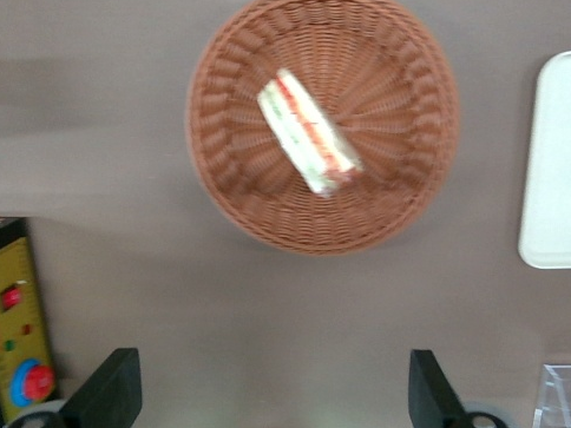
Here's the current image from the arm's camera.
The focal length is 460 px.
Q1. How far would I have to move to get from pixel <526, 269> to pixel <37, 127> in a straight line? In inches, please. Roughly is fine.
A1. Roughly 25in.

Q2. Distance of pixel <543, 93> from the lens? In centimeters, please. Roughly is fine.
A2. Roughly 51cm.

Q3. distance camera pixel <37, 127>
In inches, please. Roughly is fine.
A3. Roughly 23in.

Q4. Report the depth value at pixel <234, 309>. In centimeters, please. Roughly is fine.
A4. Roughly 63cm.

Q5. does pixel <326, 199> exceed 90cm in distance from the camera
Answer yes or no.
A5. No.

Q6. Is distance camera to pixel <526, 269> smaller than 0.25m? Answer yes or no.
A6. No.

